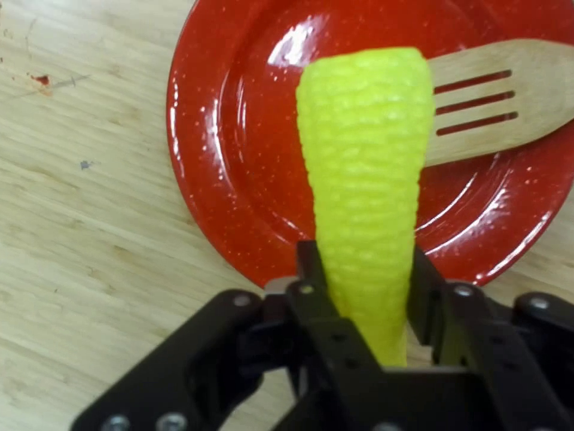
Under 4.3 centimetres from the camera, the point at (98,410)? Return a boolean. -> false
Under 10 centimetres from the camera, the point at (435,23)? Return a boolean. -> false
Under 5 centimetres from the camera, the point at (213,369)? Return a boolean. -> false
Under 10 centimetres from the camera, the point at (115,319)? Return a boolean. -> false
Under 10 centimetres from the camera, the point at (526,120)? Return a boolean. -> false
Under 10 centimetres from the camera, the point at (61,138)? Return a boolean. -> false
